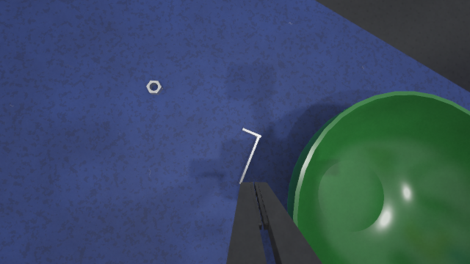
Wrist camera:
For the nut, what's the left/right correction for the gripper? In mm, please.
left by 98 mm
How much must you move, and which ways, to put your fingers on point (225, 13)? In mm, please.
left by 23 mm, then up by 150 mm, then forward by 117 mm
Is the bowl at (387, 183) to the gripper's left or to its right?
right
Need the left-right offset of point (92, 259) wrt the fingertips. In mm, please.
left by 148 mm
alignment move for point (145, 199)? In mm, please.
left by 103 mm, then down by 41 mm
